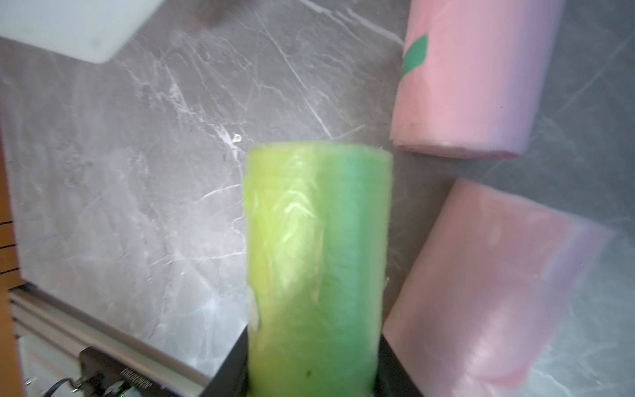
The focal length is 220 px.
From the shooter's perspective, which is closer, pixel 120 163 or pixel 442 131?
pixel 442 131

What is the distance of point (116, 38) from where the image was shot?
0.091 metres

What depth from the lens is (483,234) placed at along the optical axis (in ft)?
0.248

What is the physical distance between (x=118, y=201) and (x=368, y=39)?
0.868 ft

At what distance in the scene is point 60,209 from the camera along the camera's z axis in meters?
0.271

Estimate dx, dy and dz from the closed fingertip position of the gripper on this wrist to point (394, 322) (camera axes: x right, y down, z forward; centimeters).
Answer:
(3.7, 0.4, 0.5)

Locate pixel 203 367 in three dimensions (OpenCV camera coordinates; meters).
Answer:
(-0.100, 0.150, 0.206)

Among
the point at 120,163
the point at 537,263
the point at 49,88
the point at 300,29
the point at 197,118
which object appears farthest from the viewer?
the point at 49,88

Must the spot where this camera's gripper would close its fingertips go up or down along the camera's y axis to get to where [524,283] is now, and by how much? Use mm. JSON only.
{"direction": "up", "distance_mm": 24}

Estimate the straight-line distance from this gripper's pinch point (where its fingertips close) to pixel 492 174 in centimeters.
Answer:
10.8

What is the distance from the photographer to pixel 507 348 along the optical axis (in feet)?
0.237

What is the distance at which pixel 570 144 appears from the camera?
9.8cm

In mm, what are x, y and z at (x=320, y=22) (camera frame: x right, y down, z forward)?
(6, -95, 132)

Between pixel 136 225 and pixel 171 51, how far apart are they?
0.505 feet

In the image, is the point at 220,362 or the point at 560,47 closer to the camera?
the point at 560,47

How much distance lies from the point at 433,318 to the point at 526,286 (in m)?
0.031

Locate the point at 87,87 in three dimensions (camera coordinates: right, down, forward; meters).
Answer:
(-0.225, -0.100, 0.224)

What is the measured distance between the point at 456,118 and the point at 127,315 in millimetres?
335

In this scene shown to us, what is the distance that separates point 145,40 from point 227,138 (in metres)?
0.115

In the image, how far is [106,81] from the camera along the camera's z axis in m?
0.212

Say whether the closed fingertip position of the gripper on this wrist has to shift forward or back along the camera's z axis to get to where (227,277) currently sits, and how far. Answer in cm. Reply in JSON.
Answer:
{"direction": "forward", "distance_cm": 8.6}

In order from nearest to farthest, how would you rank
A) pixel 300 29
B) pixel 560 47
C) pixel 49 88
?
pixel 560 47 < pixel 300 29 < pixel 49 88

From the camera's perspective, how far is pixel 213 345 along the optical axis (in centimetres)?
19.7

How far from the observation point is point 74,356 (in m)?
0.304

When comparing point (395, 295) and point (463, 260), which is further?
point (395, 295)

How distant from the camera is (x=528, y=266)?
2.76 inches

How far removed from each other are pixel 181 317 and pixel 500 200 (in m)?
0.253
